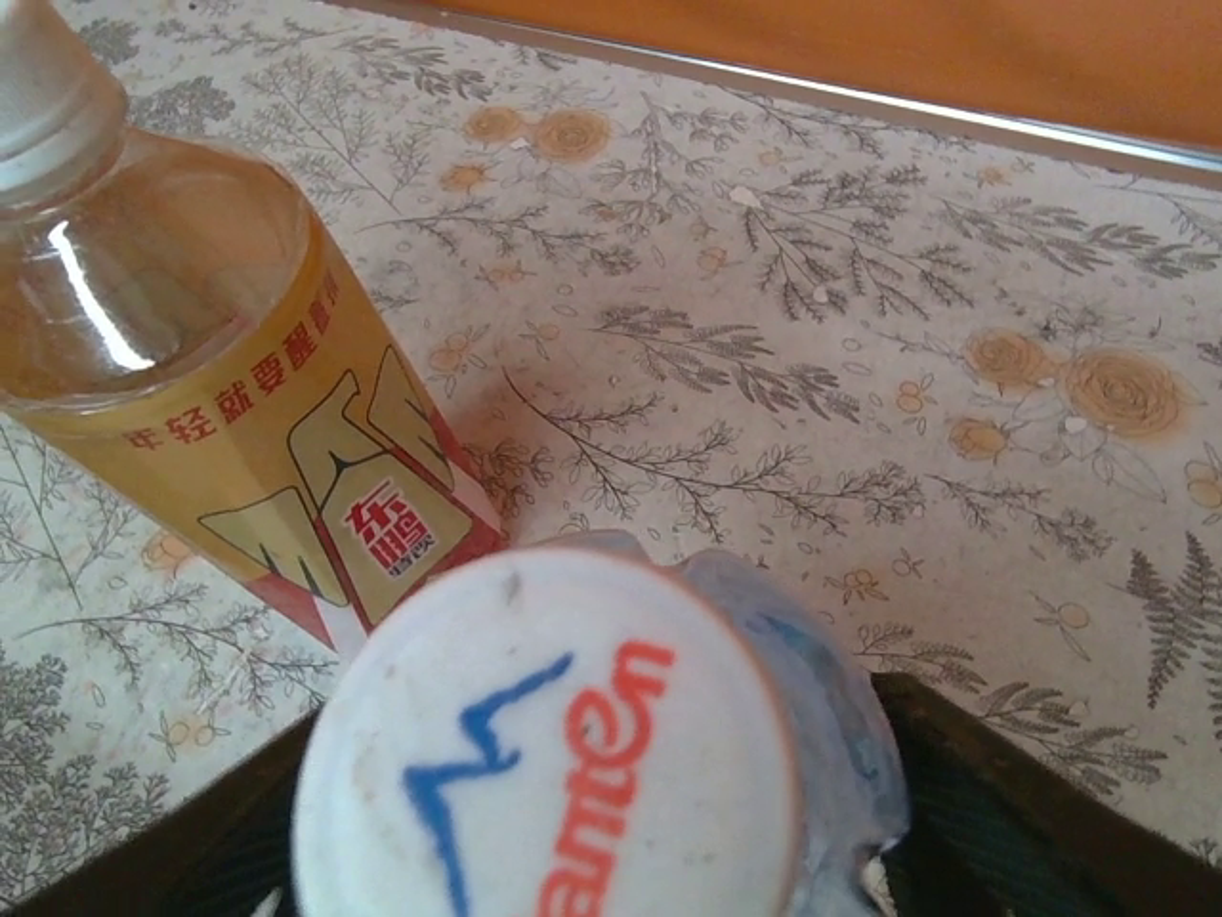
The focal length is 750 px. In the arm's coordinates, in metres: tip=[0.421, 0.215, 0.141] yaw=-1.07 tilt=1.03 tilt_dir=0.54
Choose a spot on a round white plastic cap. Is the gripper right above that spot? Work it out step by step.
Round white plastic cap: at (554, 740)
Where the gripper would land: (629, 714)
Error right in the picture ≈ -0.004 m
Error up in the picture ≈ -0.011 m
Picture right, in the arm's axes = (cos(yaw), sin(yaw)) = (cos(-1.07), sin(-1.07)) = (0.480, -0.877)
Picture up, in the arm's axes = (-sin(yaw), cos(yaw)) = (0.877, 0.480)
Move = error right × picture right + error up × picture up = -0.004 × (0.480, -0.877) + (-0.011) × (0.877, 0.480) = (-0.012, -0.002) m
Goal = tip + move = (0.421, 0.215) + (-0.012, -0.002) = (0.409, 0.213) m
Distance to move = √((-0.012)² + (-0.002)²) = 0.012 m
Lined up (within 0.02 m)? 0.012 < 0.02, so yes
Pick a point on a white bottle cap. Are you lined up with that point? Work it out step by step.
White bottle cap: at (62, 100)
Where the gripper would land: (629, 714)
Error right in the picture ≈ -0.074 m
Error up in the picture ≈ 0.073 m
Picture right, in the arm's axes = (cos(yaw), sin(yaw)) = (cos(-1.07), sin(-1.07)) = (0.480, -0.877)
Picture up, in the arm's axes = (-sin(yaw), cos(yaw)) = (0.877, 0.480)
Move = error right × picture right + error up × picture up = -0.074 × (0.480, -0.877) + 0.073 × (0.877, 0.480) = (0.029, 0.100) m
Goal = tip + move = (0.421, 0.215) + (0.029, 0.100) = (0.450, 0.315) m
Distance to move = √(0.029² + 0.100²) = 0.104 m
Lined up (within 0.02 m)? 0.104 ≥ 0.02, so no
